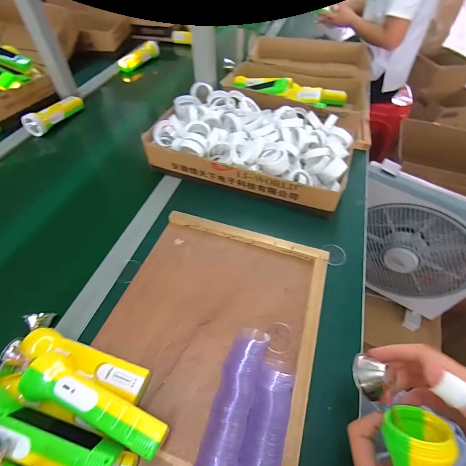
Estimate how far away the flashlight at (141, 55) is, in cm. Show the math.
Endpoints: (118, 68), (158, 45)
True size ≈ 16.6 cm
Size in pixels = √((158 − 118)² + (68 − 45)²) = 46 px
Focal length ≈ 280 px
Distance = focal length × true size ÷ size in pixels = 280 × 16.6 ÷ 46 = 101.0 cm
